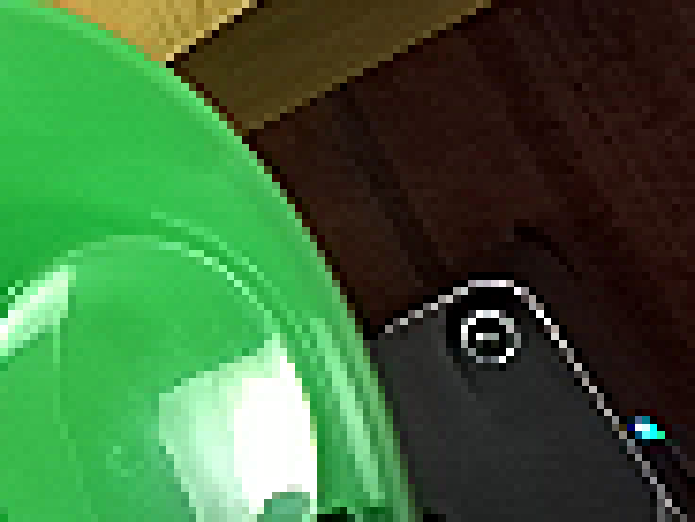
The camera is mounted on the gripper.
From where the picture was taken, pixel (71, 26) is about 107 millimetres away.
The estimated distance from pixel (49, 495) to pixel (305, 313) is 130 millimetres.
Depth-wise, of pixel (517, 351) and pixel (434, 238), the nearer is pixel (517, 351).
Between pixel (283, 457) and pixel (434, 238), the distance is 852 millimetres.
The camera sees pixel (305, 313) at a depth of 96 millimetres.
As the crow flies, pixel (630, 261) to pixel (517, 351) is 317 millimetres.
Checking pixel (630, 261) against pixel (283, 457), the one with less depth is pixel (283, 457).
